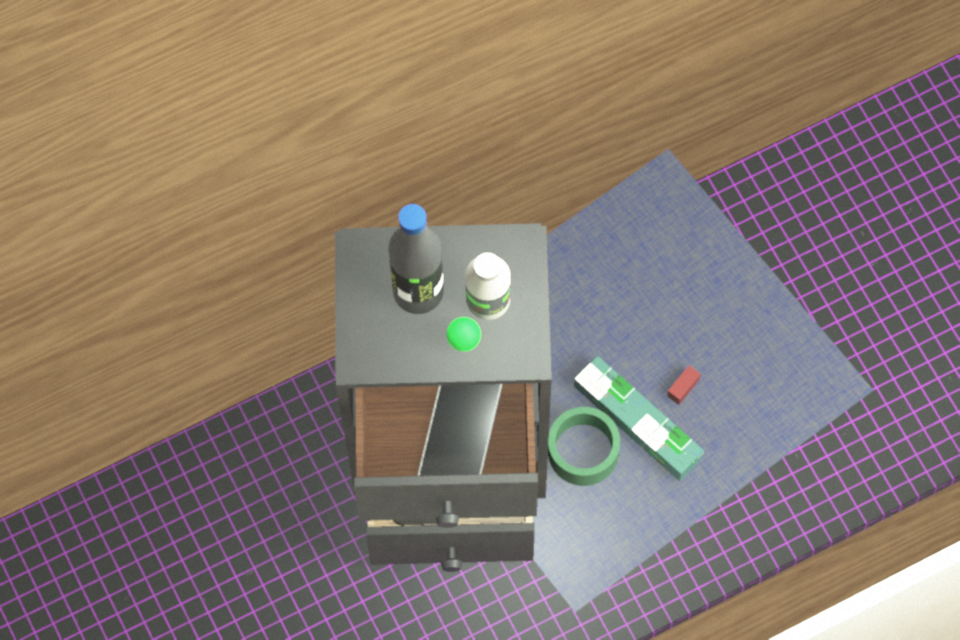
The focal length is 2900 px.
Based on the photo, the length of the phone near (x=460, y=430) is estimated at 11 centimetres.
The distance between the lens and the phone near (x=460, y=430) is 351 centimetres.
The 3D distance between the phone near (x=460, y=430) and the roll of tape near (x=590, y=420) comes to 38 centimetres.
